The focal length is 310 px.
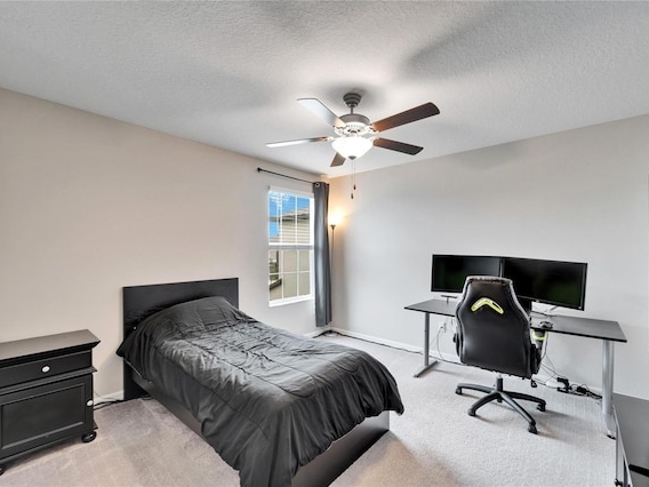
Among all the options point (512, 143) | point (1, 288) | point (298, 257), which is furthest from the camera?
point (298, 257)

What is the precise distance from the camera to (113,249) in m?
2.85

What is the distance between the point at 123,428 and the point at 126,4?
109 inches

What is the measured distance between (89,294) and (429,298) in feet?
11.7

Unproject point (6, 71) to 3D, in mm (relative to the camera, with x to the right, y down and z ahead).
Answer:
(-2092, -1132, 2120)

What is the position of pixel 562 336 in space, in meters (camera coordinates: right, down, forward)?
(2.38, 0.93, 2.98)

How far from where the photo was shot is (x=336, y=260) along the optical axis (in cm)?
498

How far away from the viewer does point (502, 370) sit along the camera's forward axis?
91.4 inches

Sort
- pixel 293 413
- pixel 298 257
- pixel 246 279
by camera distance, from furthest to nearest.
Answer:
pixel 298 257
pixel 246 279
pixel 293 413

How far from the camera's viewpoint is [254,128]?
302 cm

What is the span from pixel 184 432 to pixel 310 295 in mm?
2687

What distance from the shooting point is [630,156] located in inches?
104

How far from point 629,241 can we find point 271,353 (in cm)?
325

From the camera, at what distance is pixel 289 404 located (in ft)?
5.28

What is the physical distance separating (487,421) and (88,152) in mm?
4005

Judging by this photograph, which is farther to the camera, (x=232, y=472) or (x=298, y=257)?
(x=298, y=257)

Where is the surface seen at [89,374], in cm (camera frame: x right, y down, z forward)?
(-169, 95, 230)

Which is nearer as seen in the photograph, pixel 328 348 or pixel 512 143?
pixel 328 348

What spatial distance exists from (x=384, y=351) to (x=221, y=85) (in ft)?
11.5

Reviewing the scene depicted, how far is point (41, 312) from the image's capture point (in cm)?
249

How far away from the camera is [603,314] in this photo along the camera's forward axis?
9.07 ft

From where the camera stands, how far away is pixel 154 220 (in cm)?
311

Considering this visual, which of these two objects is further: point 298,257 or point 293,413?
point 298,257
